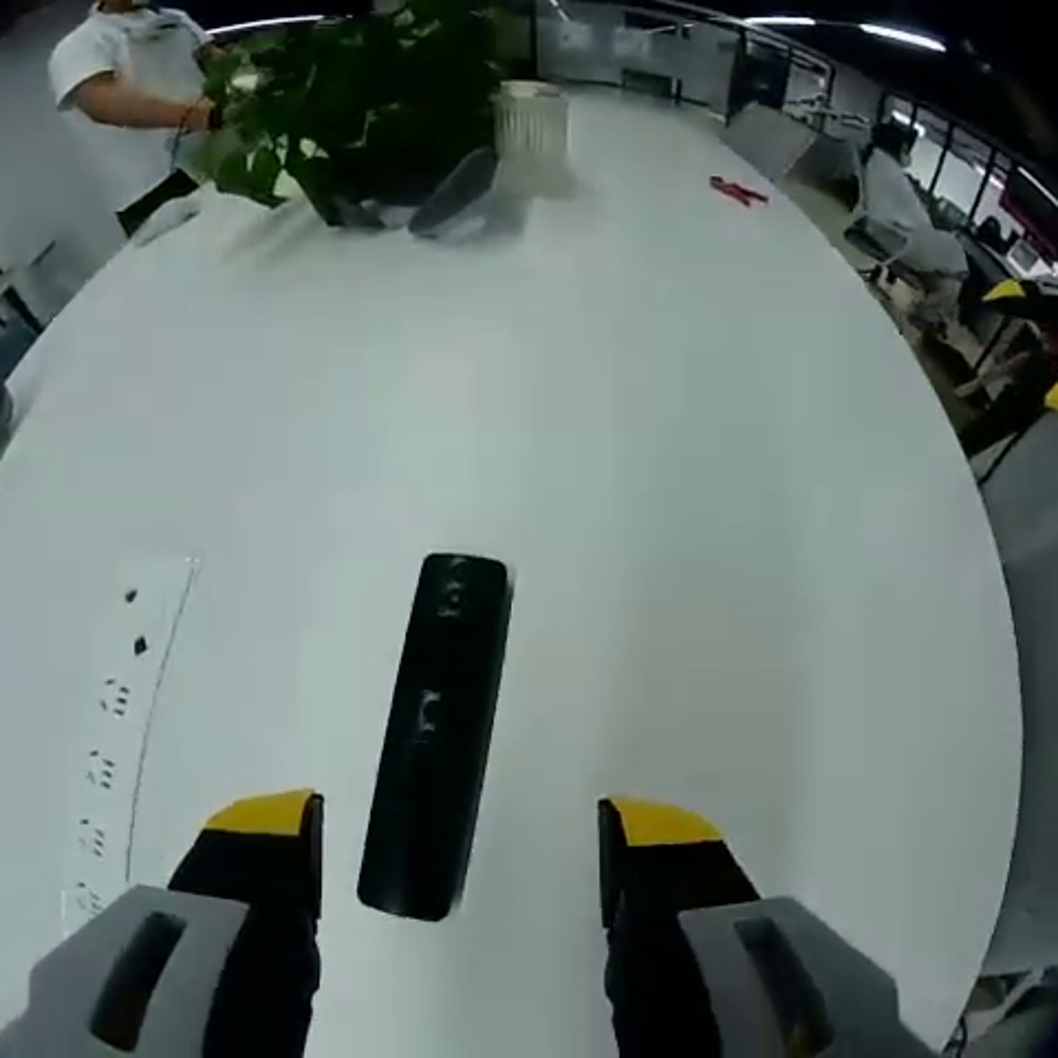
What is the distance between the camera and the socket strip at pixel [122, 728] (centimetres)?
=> 19.0 centimetres.
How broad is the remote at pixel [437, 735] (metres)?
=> 0.041 metres.
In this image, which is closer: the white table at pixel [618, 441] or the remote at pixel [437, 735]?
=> The remote.
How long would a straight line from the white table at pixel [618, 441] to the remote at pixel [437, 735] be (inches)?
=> 6.8 inches.
